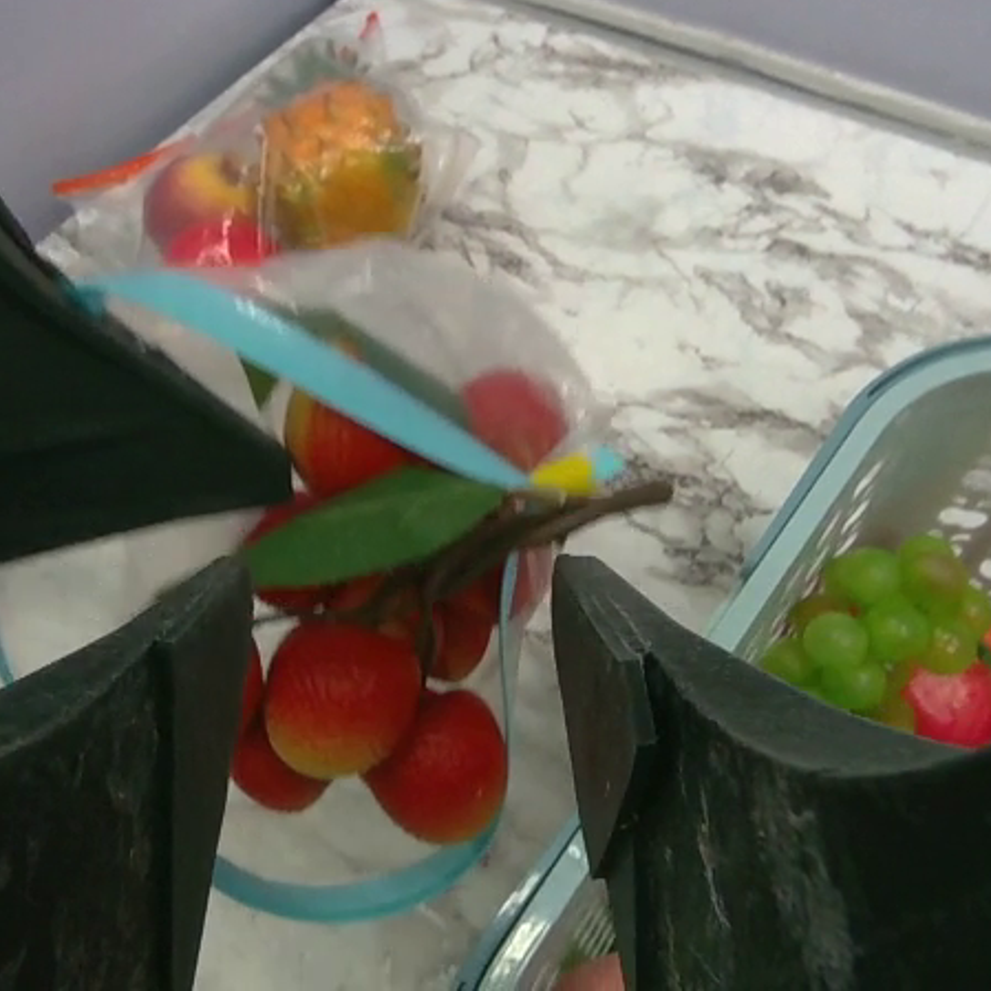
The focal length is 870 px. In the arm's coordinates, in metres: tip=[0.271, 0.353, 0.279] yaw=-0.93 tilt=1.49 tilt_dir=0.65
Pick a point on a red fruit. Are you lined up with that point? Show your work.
Red fruit: pixel (440, 786)
Going straight down, the gripper lands at: (466, 737)
Offset right in the image ≈ -0.007 m
Offset up in the image ≈ -0.011 m
Image right, in the arm's axes = (cos(yaw), sin(yaw)) = (cos(-0.93), sin(-0.93)) = (0.598, -0.802)
Image up, in the arm's axes = (-sin(yaw), cos(yaw)) = (0.802, 0.598)
Move = offset right × image right + offset up × image up = -0.007 × (0.598, -0.802) + (-0.011) × (0.802, 0.598) = (-0.013, -0.001) m
Target = tip + move = (0.271, 0.353) + (-0.013, -0.001) = (0.258, 0.352) m
Length of the move = √((-0.013)² + (-0.001)²) = 0.013 m
Lined up (within 0.02 m)? 0.013 < 0.02, so yes
